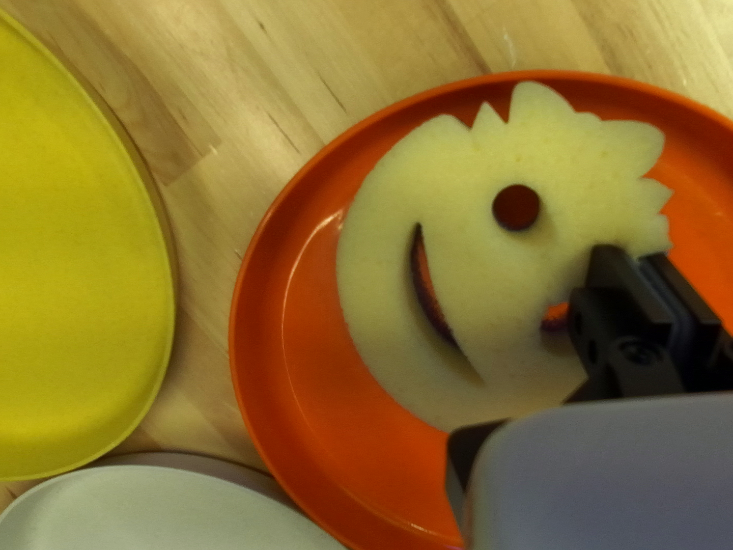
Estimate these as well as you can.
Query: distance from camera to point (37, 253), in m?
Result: 0.266m
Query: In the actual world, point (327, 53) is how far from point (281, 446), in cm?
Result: 17.8cm
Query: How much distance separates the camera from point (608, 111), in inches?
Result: 7.6in
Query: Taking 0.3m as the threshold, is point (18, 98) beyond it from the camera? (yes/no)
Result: No
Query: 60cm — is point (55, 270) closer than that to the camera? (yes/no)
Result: Yes
